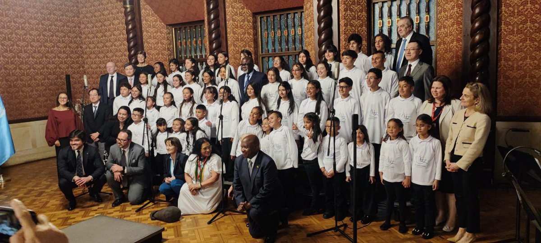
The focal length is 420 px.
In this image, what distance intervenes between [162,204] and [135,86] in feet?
7.01

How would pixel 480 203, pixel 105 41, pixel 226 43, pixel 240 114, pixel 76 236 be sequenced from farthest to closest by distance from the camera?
pixel 105 41 > pixel 226 43 > pixel 240 114 > pixel 480 203 > pixel 76 236

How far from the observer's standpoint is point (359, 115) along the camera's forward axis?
482 centimetres

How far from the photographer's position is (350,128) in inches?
188

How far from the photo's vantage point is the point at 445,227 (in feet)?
13.8

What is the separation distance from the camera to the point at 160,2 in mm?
9039

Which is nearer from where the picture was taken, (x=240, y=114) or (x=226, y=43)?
(x=240, y=114)

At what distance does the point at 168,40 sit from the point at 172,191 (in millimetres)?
4962

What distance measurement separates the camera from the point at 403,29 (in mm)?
4941

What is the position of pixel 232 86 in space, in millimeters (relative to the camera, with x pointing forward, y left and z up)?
(6258, 564, 524)

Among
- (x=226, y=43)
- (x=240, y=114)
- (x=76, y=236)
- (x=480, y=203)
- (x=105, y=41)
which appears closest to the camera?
(x=76, y=236)

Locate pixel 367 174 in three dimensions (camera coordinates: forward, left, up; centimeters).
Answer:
(450, -104, -56)

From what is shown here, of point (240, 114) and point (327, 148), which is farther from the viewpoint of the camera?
point (240, 114)

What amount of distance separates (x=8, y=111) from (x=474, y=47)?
8489mm

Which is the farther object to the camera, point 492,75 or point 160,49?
point 160,49

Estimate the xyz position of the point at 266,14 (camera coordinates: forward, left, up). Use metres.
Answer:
(8.10, 0.08, 2.05)

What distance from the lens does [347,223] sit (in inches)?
179

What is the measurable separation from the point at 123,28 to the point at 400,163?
24.8ft

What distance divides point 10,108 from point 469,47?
840 centimetres

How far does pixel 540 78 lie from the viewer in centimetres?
534

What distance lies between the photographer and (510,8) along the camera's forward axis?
17.7 ft

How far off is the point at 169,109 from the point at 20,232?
4606mm

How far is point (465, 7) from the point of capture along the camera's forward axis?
219 inches
